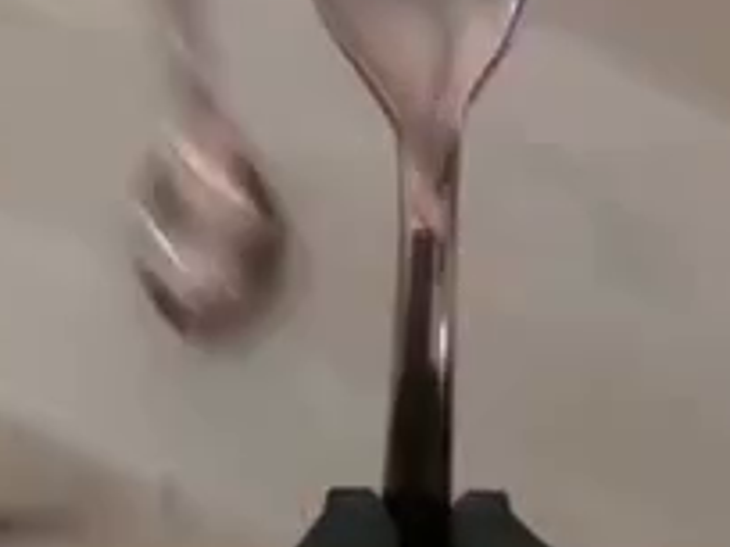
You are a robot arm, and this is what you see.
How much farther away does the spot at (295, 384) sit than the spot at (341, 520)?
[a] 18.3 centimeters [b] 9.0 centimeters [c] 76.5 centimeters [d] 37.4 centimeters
[a] 18.3 centimeters
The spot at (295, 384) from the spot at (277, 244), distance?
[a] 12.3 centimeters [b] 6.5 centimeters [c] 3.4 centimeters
[c] 3.4 centimeters
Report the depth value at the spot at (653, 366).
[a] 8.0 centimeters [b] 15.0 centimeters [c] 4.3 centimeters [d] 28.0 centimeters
[d] 28.0 centimeters
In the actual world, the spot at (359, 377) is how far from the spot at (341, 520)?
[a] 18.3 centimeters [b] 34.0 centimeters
[a] 18.3 centimeters
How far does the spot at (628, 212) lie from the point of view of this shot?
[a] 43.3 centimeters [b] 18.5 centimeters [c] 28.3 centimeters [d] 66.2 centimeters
[c] 28.3 centimeters
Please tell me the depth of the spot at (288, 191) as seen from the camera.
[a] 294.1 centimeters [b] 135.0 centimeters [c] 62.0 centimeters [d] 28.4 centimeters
[d] 28.4 centimeters
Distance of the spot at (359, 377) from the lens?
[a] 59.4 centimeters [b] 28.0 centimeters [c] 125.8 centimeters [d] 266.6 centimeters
[b] 28.0 centimeters
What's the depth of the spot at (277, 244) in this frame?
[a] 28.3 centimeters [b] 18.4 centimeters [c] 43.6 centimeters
[a] 28.3 centimeters
